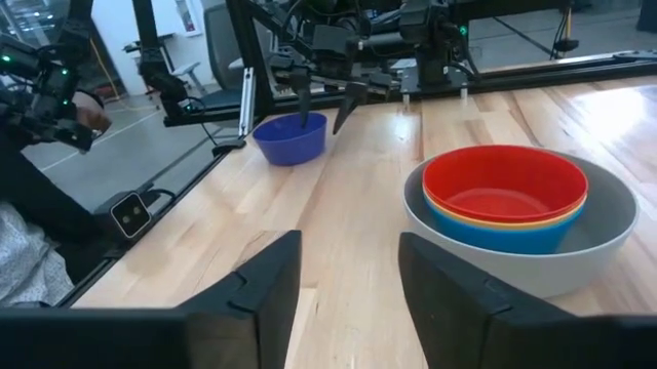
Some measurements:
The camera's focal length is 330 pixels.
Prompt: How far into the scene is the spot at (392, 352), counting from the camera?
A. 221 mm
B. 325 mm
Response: A

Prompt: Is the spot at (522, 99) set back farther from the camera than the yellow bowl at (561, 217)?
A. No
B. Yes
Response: B

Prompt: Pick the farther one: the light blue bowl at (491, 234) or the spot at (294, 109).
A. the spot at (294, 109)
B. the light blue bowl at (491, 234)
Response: A

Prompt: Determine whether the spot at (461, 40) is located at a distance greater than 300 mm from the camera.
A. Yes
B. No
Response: A

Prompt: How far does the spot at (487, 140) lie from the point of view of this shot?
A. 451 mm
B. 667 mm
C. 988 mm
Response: A

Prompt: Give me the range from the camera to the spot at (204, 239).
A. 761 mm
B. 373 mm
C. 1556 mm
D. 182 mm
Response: B

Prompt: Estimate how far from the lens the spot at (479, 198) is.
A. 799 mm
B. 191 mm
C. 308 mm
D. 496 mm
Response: C

